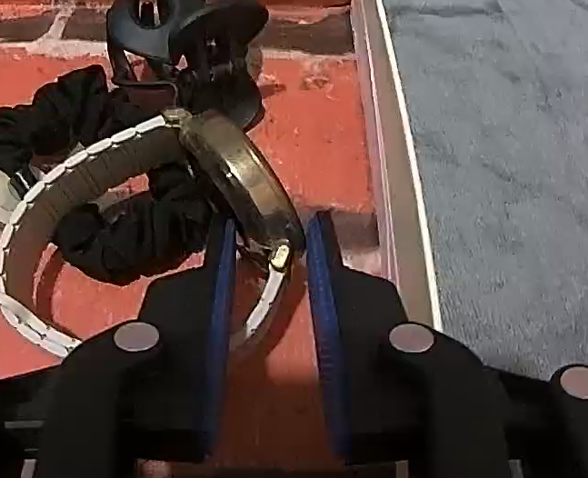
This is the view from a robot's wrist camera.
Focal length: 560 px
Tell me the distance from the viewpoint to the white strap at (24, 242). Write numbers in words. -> thirteen centimetres
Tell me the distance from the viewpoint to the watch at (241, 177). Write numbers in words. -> eleven centimetres
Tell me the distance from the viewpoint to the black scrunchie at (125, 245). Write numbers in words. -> thirteen centimetres
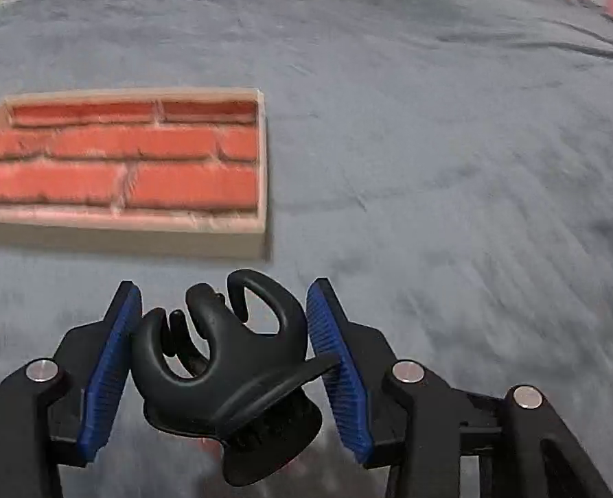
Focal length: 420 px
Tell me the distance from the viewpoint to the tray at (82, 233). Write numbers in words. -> twenty-seven centimetres
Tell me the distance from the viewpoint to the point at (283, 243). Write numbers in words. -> thirty-two centimetres
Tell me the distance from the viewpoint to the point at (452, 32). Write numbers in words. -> seventy-two centimetres
